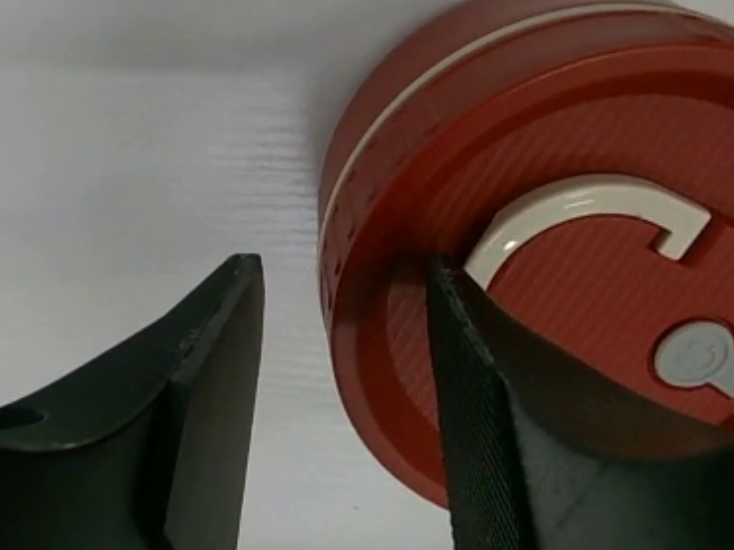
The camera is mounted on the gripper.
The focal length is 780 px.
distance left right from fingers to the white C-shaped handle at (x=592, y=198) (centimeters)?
Seen from the wrist camera, the white C-shaped handle at (x=592, y=198) is offset from the fingertips by 4.5 cm right.

